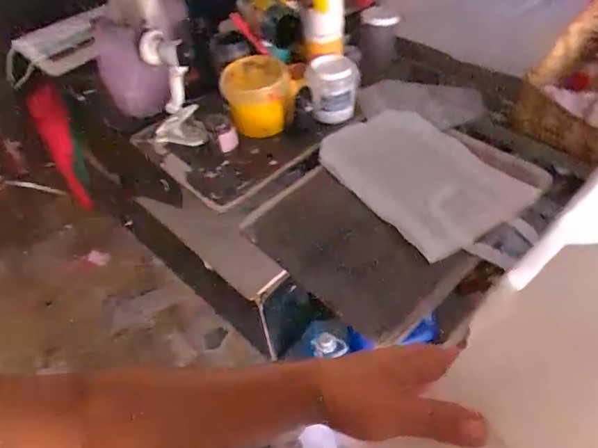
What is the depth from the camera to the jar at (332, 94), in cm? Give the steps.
Opposite edges: (332, 54), (332, 124)
True size across the view ≈ 17.7 cm
Apparent size = 124 - 54 = 70 px
Focal length ≈ 450 px
Depth = focal length · true size / apparent size = 450 · 17.7 / 70 = 113.8 cm
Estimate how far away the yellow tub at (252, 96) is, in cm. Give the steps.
Opposite edges: (256, 54), (256, 138)
True size across the view ≈ 21.1 cm
Apparent size = 138 - 54 = 84 px
Depth = focal length · true size / apparent size = 450 · 21.1 / 84 = 113.0 cm
